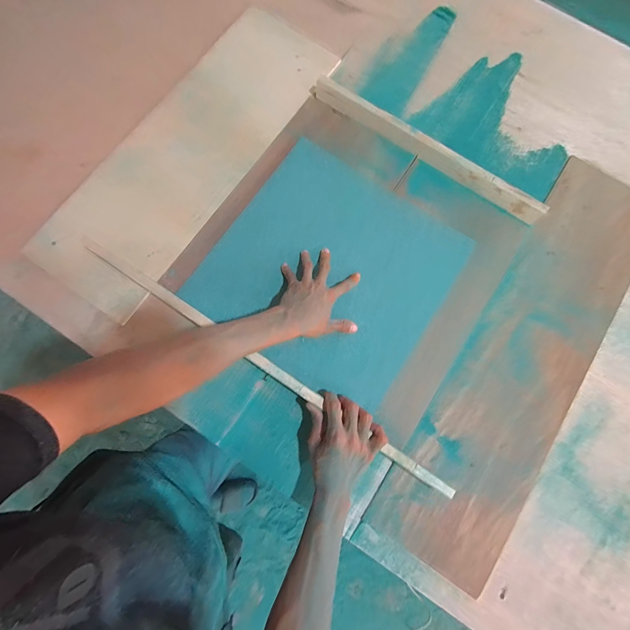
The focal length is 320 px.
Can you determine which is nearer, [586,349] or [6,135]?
[586,349]

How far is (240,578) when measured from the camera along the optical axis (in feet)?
3.812

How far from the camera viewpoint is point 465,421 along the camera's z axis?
55.0cm

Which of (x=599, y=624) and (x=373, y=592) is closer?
(x=599, y=624)

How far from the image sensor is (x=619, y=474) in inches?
21.08

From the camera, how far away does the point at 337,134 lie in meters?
0.656

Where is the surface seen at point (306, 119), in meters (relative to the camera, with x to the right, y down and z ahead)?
(-0.017, -0.405, 0.655)

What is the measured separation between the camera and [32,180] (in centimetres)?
63.3

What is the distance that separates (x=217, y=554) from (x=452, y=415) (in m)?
0.451

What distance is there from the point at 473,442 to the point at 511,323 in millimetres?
231

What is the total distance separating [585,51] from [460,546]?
103.9 cm

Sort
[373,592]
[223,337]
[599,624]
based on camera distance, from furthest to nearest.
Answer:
1. [373,592]
2. [599,624]
3. [223,337]

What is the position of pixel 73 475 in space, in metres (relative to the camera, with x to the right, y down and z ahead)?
(-0.383, 0.255, 0.501)

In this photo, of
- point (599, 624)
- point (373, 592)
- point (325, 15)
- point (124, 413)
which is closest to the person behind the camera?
point (124, 413)

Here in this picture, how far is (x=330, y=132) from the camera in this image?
25.87 inches

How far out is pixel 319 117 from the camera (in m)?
0.656

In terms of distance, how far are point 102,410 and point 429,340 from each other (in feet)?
1.607

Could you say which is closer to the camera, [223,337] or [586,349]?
[223,337]

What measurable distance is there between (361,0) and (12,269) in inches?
36.69

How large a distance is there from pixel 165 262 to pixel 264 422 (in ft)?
1.140

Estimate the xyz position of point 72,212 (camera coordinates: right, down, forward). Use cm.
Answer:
(-46.3, -19.5, 60.3)

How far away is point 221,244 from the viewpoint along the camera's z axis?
586 mm

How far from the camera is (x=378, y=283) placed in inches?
23.05
